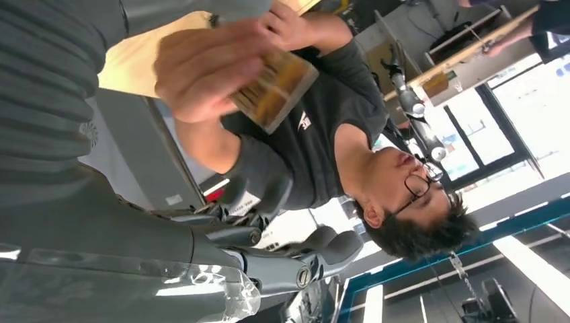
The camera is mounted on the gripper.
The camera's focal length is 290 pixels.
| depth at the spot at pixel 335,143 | 0.772 meters. |
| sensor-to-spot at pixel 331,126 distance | 0.778 meters. |
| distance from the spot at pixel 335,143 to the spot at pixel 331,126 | 0.048 meters. |
